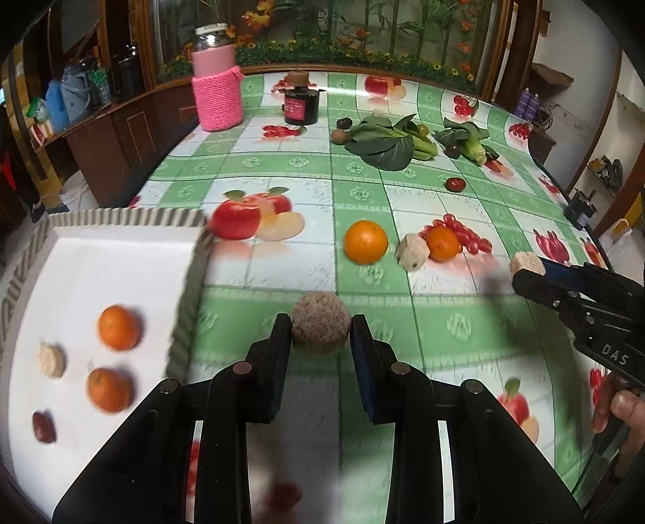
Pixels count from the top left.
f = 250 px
<question>To put the kiwi on the opposite side of the pink knitted jar at (217,81) in the camera's view, should it be moved right or left?</question>
<answer>left</answer>
<question>Someone directly behind the camera, looking where it looks, wants to face the pink knitted jar at (217,81). Should they turn right or left?</question>
<answer>left</answer>
<question>Pulling the bok choy toward the side edge of the photo it's closest to: left or right?</question>
<answer>right</answer>
<question>If the dark jar at (301,103) and the bok choy were accidentally swapped, on which side of the bok choy would the dark jar at (301,103) then be, left or right?</question>
<answer>right</answer>
<question>If the true camera distance of the round brown-beige chunk at (321,329) were mistakenly recorded as the distance of the pink knitted jar at (217,81), would the recorded value for the pink knitted jar at (217,81) be too high or too low?</question>
<answer>too low</answer>
